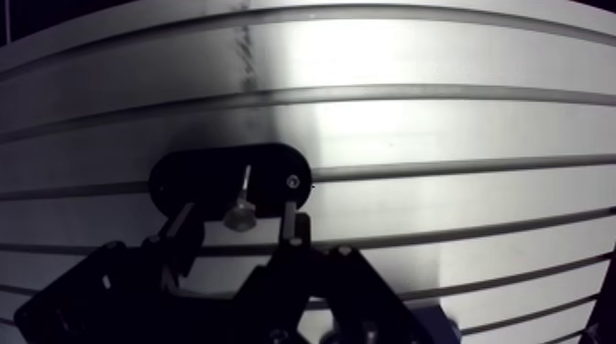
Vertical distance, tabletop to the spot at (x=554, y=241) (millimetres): 0
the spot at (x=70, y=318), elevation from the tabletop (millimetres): 136
